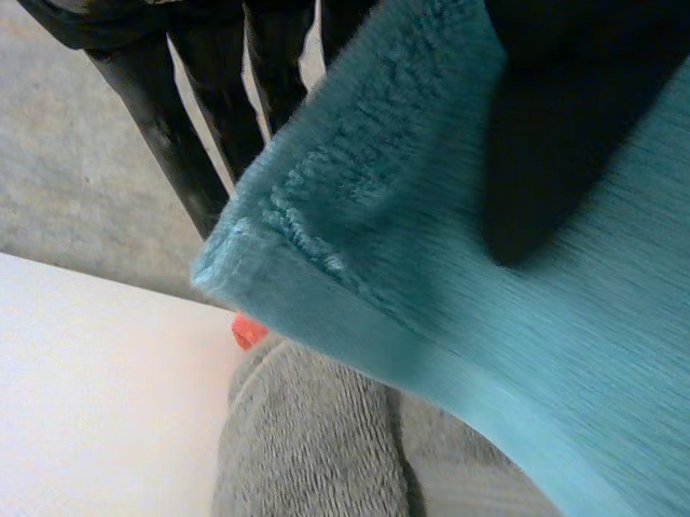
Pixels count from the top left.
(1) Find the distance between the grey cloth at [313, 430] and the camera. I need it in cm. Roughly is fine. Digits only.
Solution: 21
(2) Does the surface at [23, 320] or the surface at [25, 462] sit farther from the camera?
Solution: surface at [23, 320]
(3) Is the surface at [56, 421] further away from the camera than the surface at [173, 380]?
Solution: No
